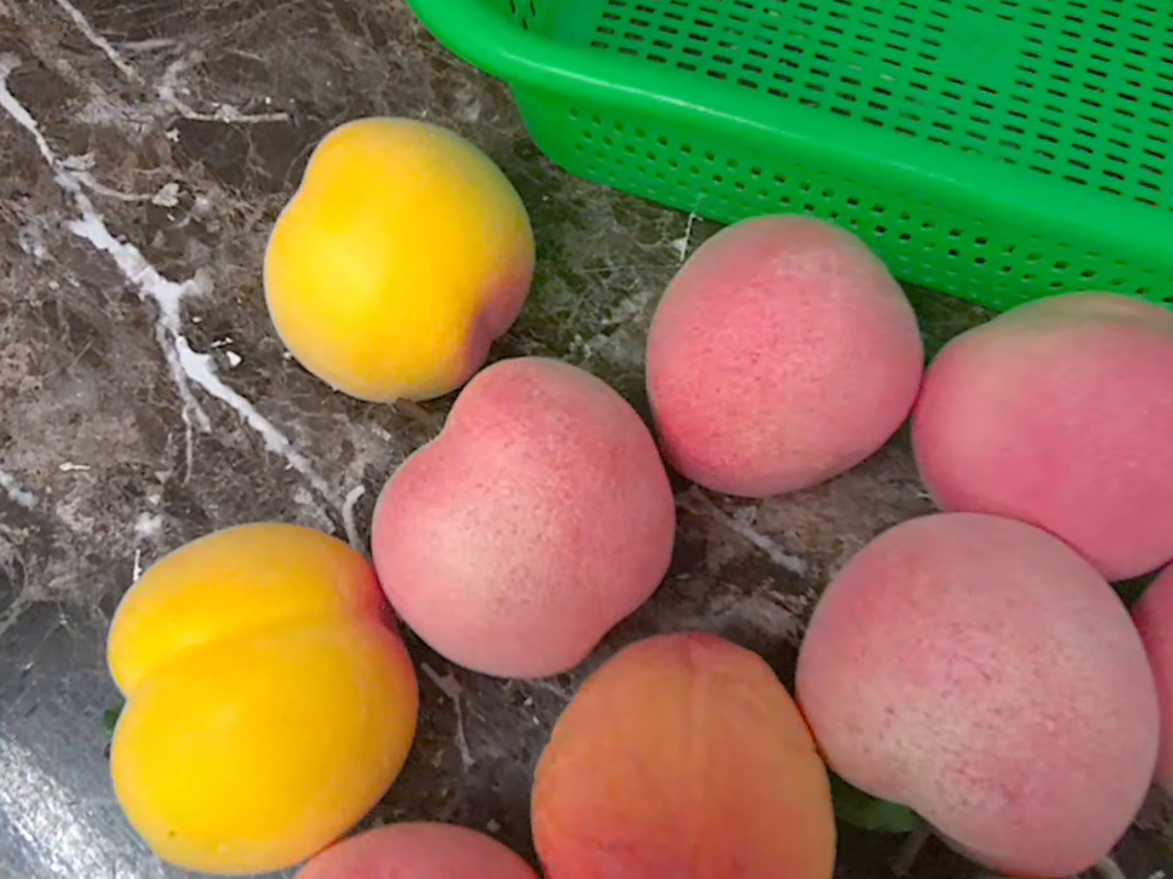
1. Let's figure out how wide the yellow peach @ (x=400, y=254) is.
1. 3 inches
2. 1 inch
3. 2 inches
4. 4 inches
1.
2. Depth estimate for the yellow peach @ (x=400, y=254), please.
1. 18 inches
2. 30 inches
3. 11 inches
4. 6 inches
3.
